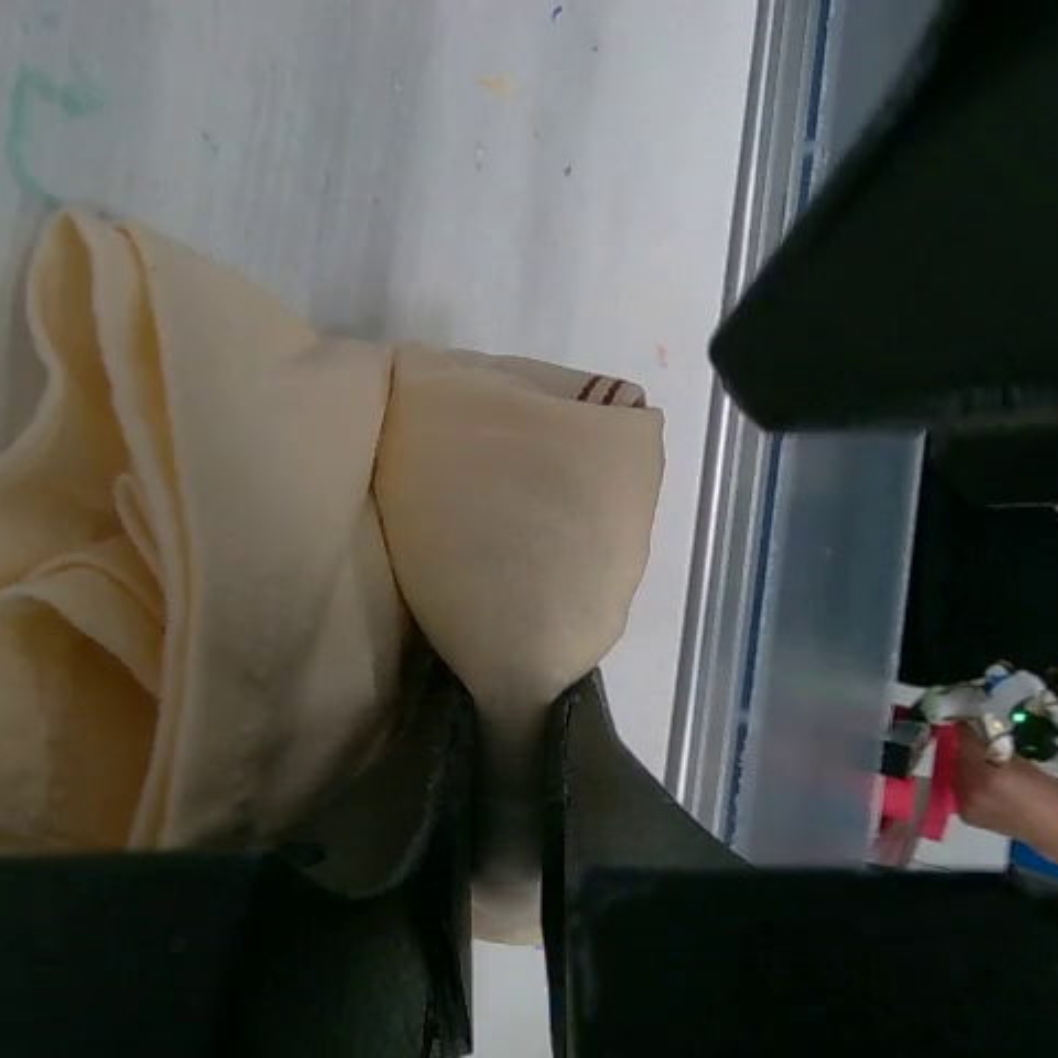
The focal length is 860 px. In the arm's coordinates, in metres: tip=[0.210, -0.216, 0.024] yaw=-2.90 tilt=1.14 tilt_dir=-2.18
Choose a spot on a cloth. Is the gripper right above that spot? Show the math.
Cloth: at (153, 622)
Where the gripper would land: (425, 654)
Gap right in the picture: about -0.058 m
Gap up in the picture: about 0.023 m
Picture right, in the arm's axes = (cos(yaw), sin(yaw)) = (cos(-2.90), sin(-2.90)) = (-0.971, -0.239)
Picture up, in the arm's axes = (-sin(yaw), cos(yaw)) = (0.239, -0.971)
Move = gap right * picture right + gap up * picture up = -0.058 * (-0.971, -0.239) + 0.023 * (0.239, -0.971) = (0.062, -0.008) m
Goal = tip + move = (0.210, -0.216) + (0.062, -0.008) = (0.272, -0.224) m
Length of the move = sqrt(0.062^2 + (-0.008)^2) = 0.063 m
Lined up (within 0.02 m)? 0.063 >= 0.02, so no
